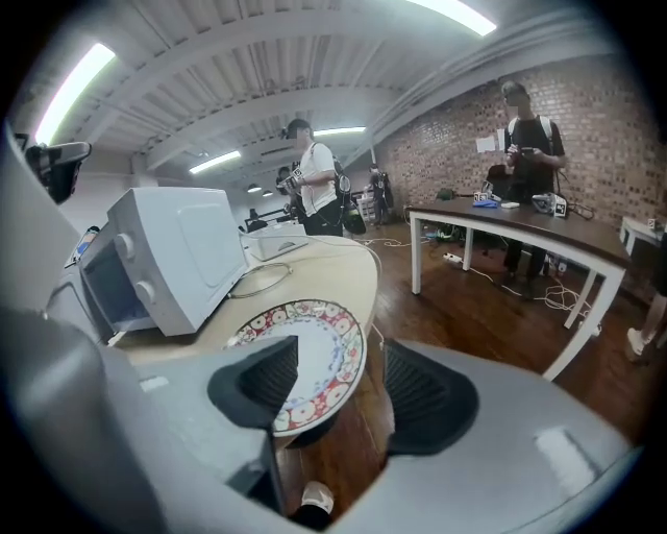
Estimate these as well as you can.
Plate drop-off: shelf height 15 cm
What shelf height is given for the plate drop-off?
The shelf height given is 15 cm.

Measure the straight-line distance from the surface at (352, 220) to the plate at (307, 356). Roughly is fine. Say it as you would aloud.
one hundred thirty-five centimetres

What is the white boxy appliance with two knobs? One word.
Microwave

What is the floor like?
It is a dark, reddish-brown wooden floor.

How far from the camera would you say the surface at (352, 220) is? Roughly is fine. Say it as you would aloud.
one hundred forty centimetres

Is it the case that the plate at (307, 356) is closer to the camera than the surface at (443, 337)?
yes

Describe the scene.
A gripper with black ribbed fingers is near a decorated plate at the edge of a light-coloured table, with a white microwave to the left. Behind it, people stand in a large room with a brick wall, a wooden floor and a dark-topped table with white legs.

